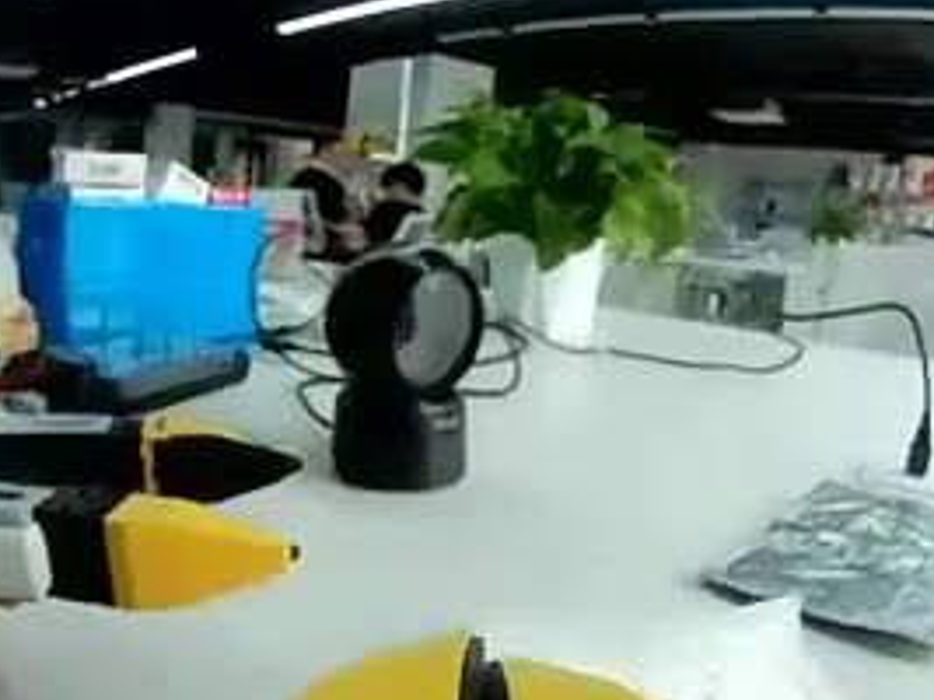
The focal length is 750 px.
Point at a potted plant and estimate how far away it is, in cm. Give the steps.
Pixel: (557, 176)
Edge pixels: (463, 103), (611, 247)
Size in pixels = sqrt((611 - 463)^2 + (247 - 103)^2) = 206 px
Real size ≈ 25.2 cm
Distance = focal length * real size / size in pixels = 750 * 25.2 / 206 = 91.7 cm
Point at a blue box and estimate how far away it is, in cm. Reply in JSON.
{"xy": [138, 285], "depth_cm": 61.0}
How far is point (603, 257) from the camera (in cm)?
93.9
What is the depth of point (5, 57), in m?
5.099
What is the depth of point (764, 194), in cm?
543.1
